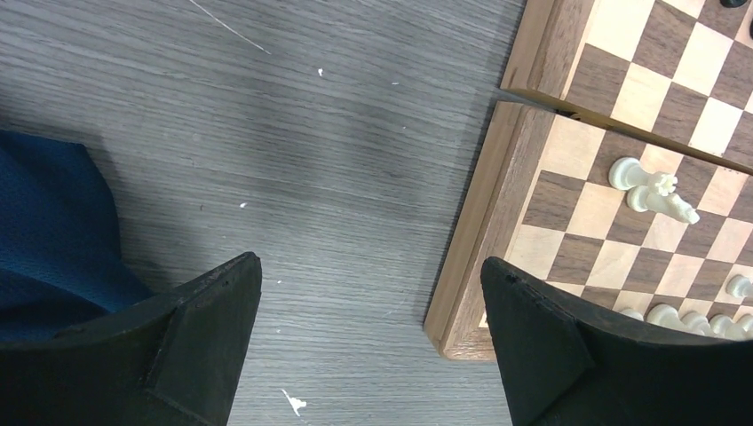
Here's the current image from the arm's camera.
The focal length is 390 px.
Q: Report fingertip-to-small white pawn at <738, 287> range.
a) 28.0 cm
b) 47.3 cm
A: a)
